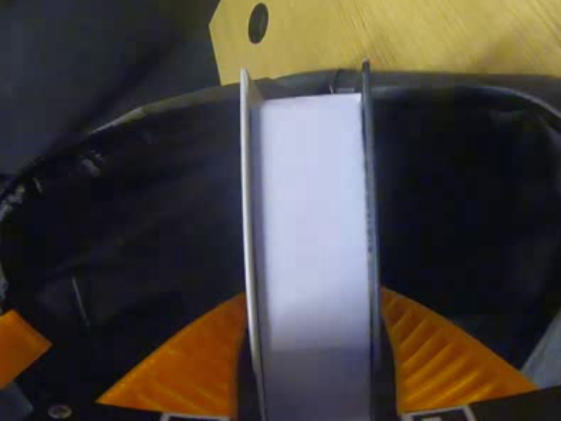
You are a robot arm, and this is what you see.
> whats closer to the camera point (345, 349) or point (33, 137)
point (345, 349)
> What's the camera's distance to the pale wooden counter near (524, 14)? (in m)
0.228
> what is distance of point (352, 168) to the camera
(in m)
0.127
